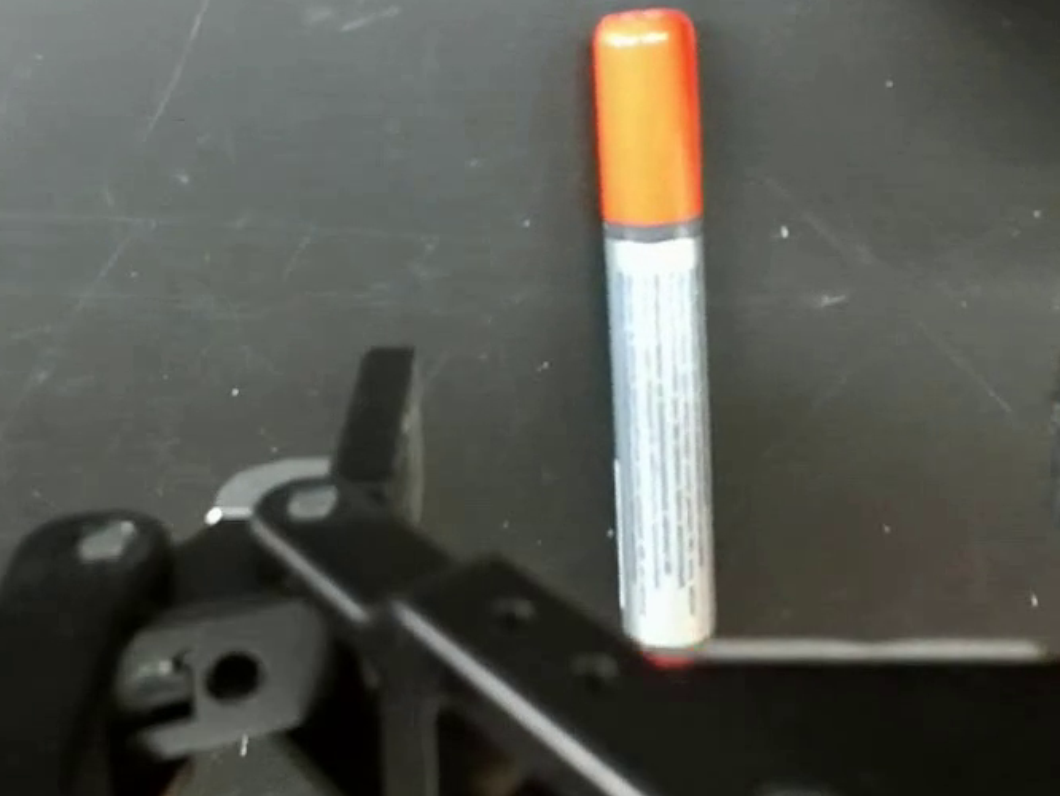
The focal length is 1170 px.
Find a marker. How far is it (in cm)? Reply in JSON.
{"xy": [658, 328], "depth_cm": 21.4}
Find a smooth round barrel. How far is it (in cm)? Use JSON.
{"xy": [664, 438], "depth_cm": 22.0}
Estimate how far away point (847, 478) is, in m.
0.24
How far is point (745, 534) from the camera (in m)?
0.24
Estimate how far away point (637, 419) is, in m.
0.22
